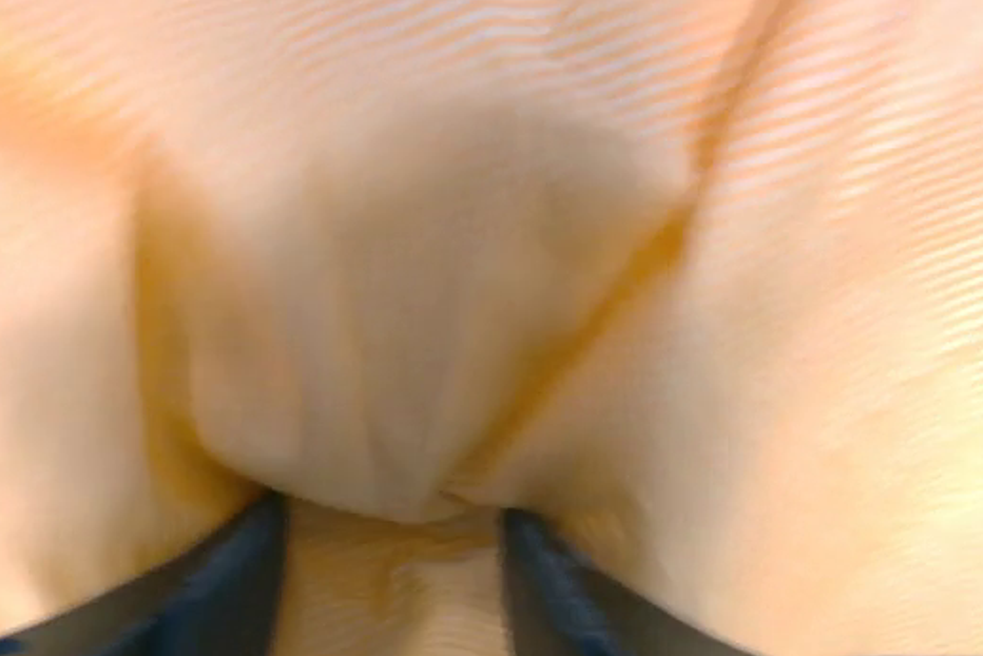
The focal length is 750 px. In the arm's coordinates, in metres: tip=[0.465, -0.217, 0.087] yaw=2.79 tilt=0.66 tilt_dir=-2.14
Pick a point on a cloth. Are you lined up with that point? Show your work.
Cloth: at (641, 255)
Going straight down, the gripper lands at: (391, 515)
Error right in the image ≈ 0.033 m
Error up in the image ≈ 0.052 m
Image right, in the arm's axes = (cos(yaw), sin(yaw)) = (cos(2.79), sin(2.79)) = (-0.939, 0.344)
Image up, in the arm's axes = (-sin(yaw), cos(yaw)) = (-0.344, -0.939)
Move = error right × image right + error up × image up = 0.033 × (-0.939, 0.344) + 0.052 × (-0.344, -0.939) = (-0.049, -0.037) m
New position = tip + move = (0.465, -0.217) + (-0.049, -0.037) = (0.416, -0.254) m
Length of the move = √((-0.049)² + (-0.037)²) = 0.061 m
Lined up (within 0.02 m)? 0.061 ≥ 0.02, so no
